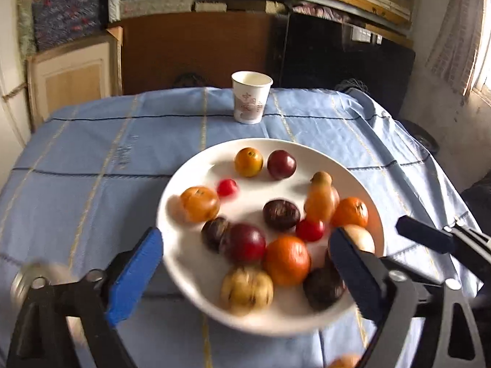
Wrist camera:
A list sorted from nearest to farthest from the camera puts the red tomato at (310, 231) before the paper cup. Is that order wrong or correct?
Correct
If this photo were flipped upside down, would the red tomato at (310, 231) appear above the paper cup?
Yes
